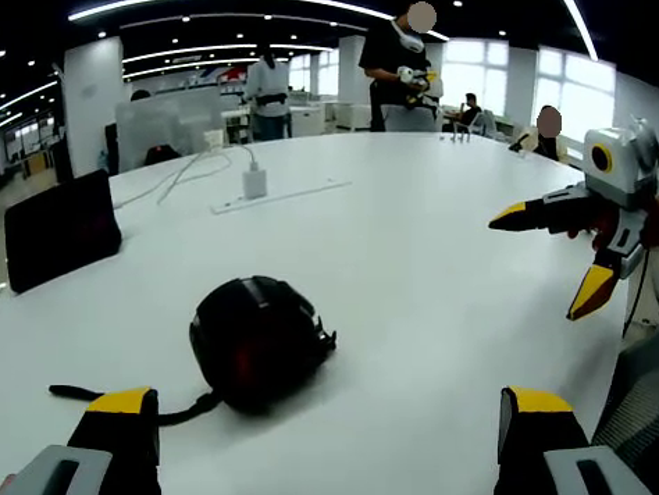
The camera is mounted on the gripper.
<question>From the camera, how far is the surface at column 551, row 388 in inches?</question>
<answer>7.4 in</answer>
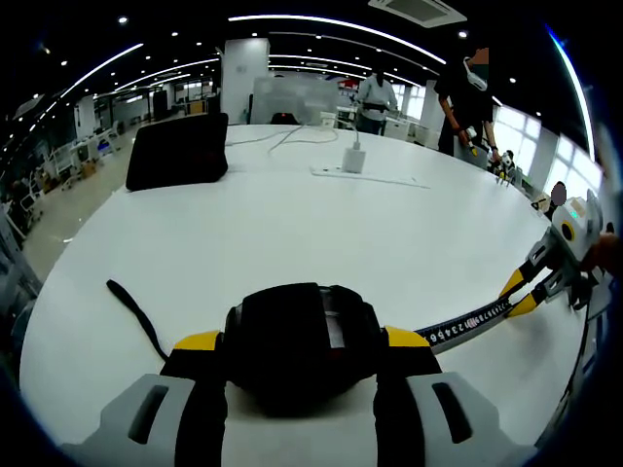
<question>From the camera, how far is the surface at column 453, row 133 in inches?</question>
<answer>41.3 in</answer>
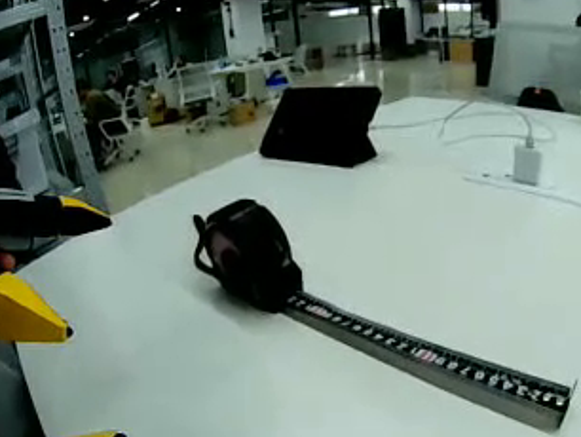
<question>From the camera, how far is the surface at column 259, row 407 in inches?</question>
<answer>9.7 in</answer>
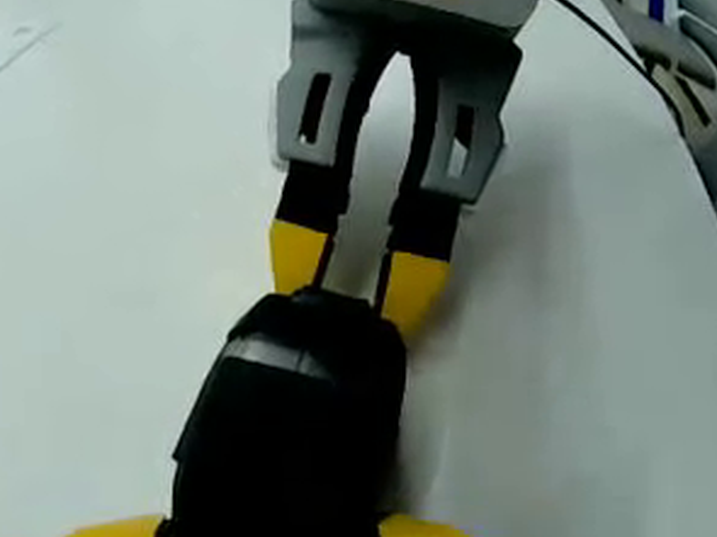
<question>From the camera, how far is the surface at column 273, row 27 in inches?</question>
<answer>15.9 in</answer>
